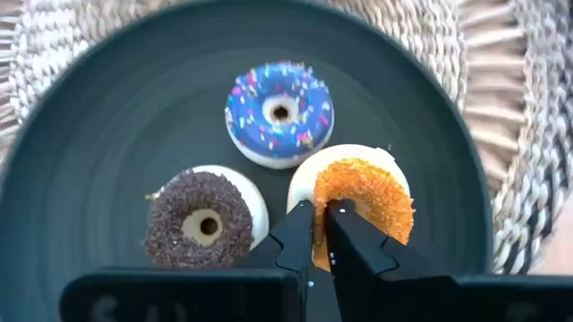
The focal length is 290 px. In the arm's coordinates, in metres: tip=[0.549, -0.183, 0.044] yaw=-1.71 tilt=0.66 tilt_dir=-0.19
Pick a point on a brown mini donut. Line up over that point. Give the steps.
Brown mini donut: at (201, 219)
Going straight down, the gripper lands at: (309, 222)
Error right in the image ≈ -0.045 m
Error up in the image ≈ -0.001 m
Image right, in the arm's axes = (cos(yaw), sin(yaw)) = (cos(-1.71), sin(-1.71)) = (-0.139, -0.990)
Image up, in the arm's axes = (-sin(yaw), cos(yaw)) = (0.990, -0.139)
Move = error right × image right + error up × image up = -0.045 × (-0.139, -0.990) + (-0.001) × (0.990, -0.139) = (0.005, 0.045) m
Target = tip + move = (0.549, -0.183) + (0.005, 0.045) = (0.554, -0.138) m
Distance to move = √(0.005² + 0.045²) = 0.045 m
Lined up before the move (within 0.02 m)? 0.045 ≥ 0.02, so no
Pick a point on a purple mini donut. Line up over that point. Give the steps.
Purple mini donut: at (279, 111)
Going straight down, the gripper lands at: (309, 222)
Error right in the image ≈ -0.014 m
Error up in the image ≈ 0.049 m
Image right, in the arm's axes = (cos(yaw), sin(yaw)) = (cos(-1.71), sin(-1.71)) = (-0.139, -0.990)
Image up, in the arm's axes = (-sin(yaw), cos(yaw)) = (0.990, -0.139)
Move = error right × image right + error up × image up = -0.014 × (-0.139, -0.990) + 0.049 × (0.990, -0.139) = (0.050, 0.007) m
Target = tip + move = (0.549, -0.183) + (0.050, 0.007) = (0.599, -0.176) m
Distance to move = √(0.050² + 0.007²) = 0.050 m
Lined up before the move (within 0.02 m)? 0.050 ≥ 0.02, so no
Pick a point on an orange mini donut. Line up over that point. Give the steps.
Orange mini donut: at (367, 197)
Going straight down, the gripper lands at: (309, 222)
Error right in the image ≈ 0.019 m
Error up in the image ≈ 0.006 m
Image right, in the arm's axes = (cos(yaw), sin(yaw)) = (cos(-1.71), sin(-1.71)) = (-0.139, -0.990)
Image up, in the arm's axes = (-sin(yaw), cos(yaw)) = (0.990, -0.139)
Move = error right × image right + error up × image up = 0.019 × (-0.139, -0.990) + 0.006 × (0.990, -0.139) = (0.003, -0.020) m
Target = tip + move = (0.549, -0.183) + (0.003, -0.020) = (0.552, -0.203) m
Distance to move = √(0.003² + (-0.020)²) = 0.02022 m
Lined up before the move (within 0.02 m)? 0.02022 ≥ 0.02, so no
